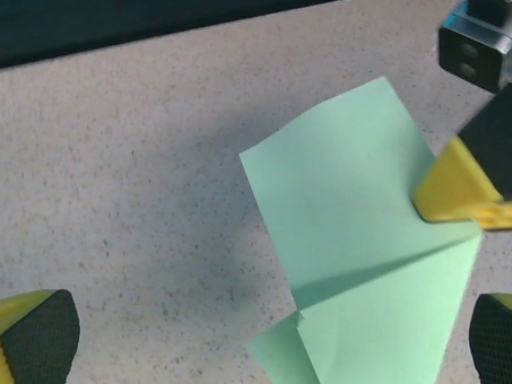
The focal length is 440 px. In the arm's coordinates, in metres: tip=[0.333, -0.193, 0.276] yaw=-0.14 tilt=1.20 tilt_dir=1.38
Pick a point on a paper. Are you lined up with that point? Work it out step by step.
Paper: at (378, 277)
Spot straight below the gripper: below the picture
Offset right in the picture ≈ 0.057 m
Offset up in the picture ≈ 0.053 m
Picture right, in the arm's axes = (cos(yaw), sin(yaw)) = (cos(-0.14), sin(-0.14)) = (0.990, -0.140)
Picture up, in the arm's axes = (-sin(yaw), cos(yaw)) = (0.140, 0.990)
Move = offset right × picture right + offset up × picture up = 0.057 × (0.990, -0.140) + 0.053 × (0.140, 0.990) = (0.064, 0.044) m
Target = tip + move = (0.333, -0.193) + (0.064, 0.044) = (0.397, -0.149) m
Length of the move = √(0.064² + 0.044²) = 0.078 m
Lined up (within 0.02 m)? 0.078 ≥ 0.02, so no
